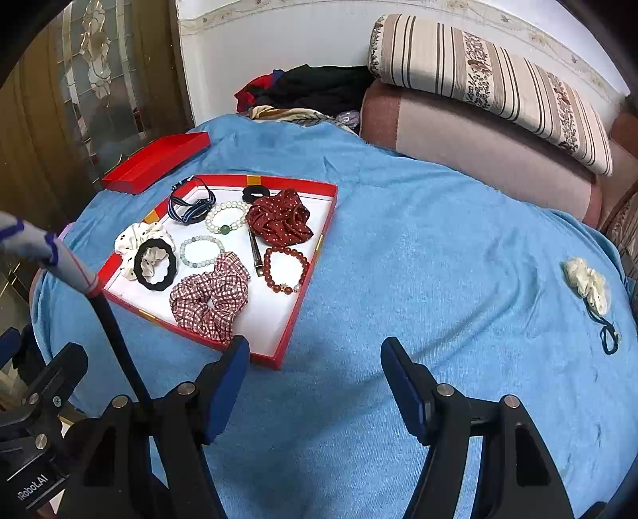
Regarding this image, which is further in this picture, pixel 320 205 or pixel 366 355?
pixel 320 205

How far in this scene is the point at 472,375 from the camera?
0.186m

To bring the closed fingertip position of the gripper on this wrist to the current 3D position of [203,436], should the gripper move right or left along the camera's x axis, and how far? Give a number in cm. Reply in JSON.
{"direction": "left", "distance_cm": 3.5}

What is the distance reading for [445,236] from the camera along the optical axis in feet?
1.020

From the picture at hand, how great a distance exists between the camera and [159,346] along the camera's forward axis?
0.658 ft

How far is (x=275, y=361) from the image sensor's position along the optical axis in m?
0.183

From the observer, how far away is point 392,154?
52.7 cm

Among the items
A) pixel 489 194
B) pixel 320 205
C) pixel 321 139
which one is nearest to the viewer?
pixel 320 205

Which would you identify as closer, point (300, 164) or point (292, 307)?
point (292, 307)

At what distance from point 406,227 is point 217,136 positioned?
0.523m

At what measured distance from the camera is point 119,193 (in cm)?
41.1

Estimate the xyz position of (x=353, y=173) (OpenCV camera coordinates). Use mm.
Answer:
(71, -188, 416)

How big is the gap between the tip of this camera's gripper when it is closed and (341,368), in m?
0.085

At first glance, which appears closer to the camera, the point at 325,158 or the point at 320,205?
the point at 320,205

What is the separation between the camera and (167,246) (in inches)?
9.71

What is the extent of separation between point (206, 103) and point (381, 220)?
3.735 feet

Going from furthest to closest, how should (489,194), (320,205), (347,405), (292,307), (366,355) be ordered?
(489,194) → (320,205) → (292,307) → (366,355) → (347,405)

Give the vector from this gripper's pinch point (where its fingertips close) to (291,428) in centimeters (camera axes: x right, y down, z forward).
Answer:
(-1.9, 8.2, 3.4)

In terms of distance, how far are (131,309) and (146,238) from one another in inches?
3.95

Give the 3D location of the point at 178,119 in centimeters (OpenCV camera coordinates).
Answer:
(-64.0, -72.9, 84.1)

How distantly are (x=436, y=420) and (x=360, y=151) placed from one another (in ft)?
1.788

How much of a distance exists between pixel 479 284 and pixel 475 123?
17.29 inches

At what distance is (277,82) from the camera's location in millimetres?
615

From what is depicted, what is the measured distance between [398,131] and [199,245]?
20.39 inches

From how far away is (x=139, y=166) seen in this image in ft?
1.653

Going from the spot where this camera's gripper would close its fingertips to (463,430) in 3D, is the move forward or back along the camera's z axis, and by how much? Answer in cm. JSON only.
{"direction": "back", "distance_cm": 7.7}

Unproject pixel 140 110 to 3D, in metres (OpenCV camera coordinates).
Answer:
(-0.720, -0.682, 0.641)
